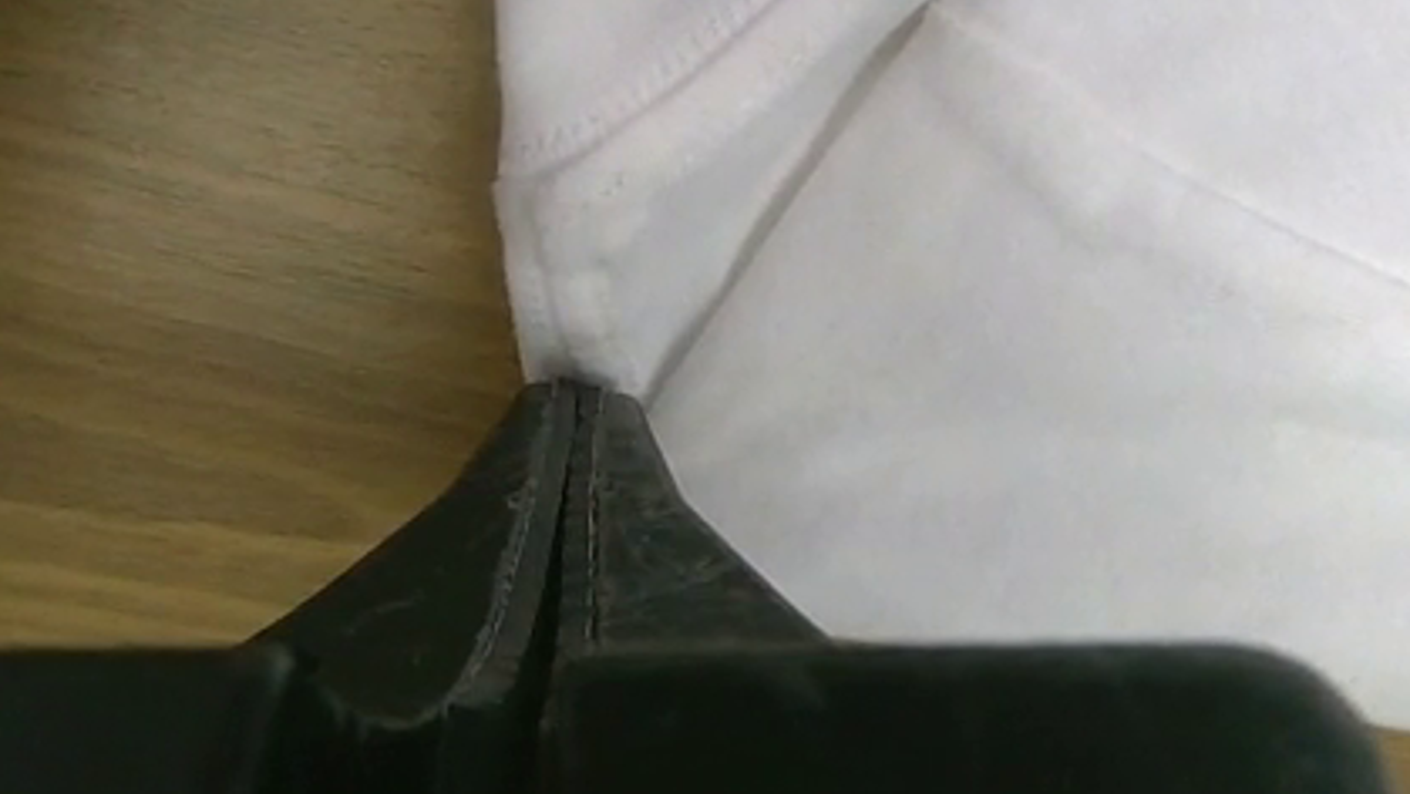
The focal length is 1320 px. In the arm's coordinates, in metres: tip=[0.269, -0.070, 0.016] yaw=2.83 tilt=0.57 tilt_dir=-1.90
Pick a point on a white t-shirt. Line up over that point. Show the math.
White t-shirt: pixel (1105, 75)
Spot straight below the gripper: (580, 406)
Error right in the picture ≈ 0.055 m
Error up in the picture ≈ 0.039 m
Picture right, in the arm's axes = (cos(yaw), sin(yaw)) = (cos(2.83), sin(2.83)) = (-0.952, 0.307)
Picture up, in the arm's axes = (-sin(yaw), cos(yaw)) = (-0.307, -0.952)
Move = error right * picture right + error up * picture up = 0.055 * (-0.952, 0.307) + 0.039 * (-0.307, -0.952) = (-0.064, -0.020) m
New position = tip + move = (0.269, -0.070) + (-0.064, -0.020) = (0.205, -0.090) m
Length of the move = sqrt((-0.064)^2 + (-0.020)^2) = 0.067 m
Lined up to begin with (within 0.02 m)? 0.067 >= 0.02, so no
